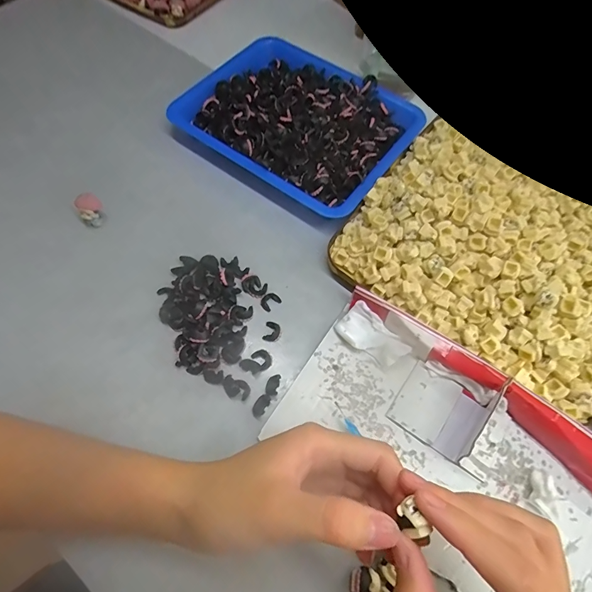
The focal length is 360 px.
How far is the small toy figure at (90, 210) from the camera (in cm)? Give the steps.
Opposite edges: (88, 192), (88, 226)
Physical size ≈ 3.0 cm
Size in the image = 226 - 192 = 34 px
Distance = focal length × physical size / size in the image = 360 × 3.0 / 34 = 31.8 cm
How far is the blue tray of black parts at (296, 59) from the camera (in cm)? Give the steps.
Opposite edges: (215, 70), (384, 174)
Physical size ≈ 20.4 cm
Size in the image = √((384 - 215)² + (174 - 70)²) = 198 px
Distance = focal length × physical size / size in the image = 360 × 20.4 / 198 = 37.1 cm
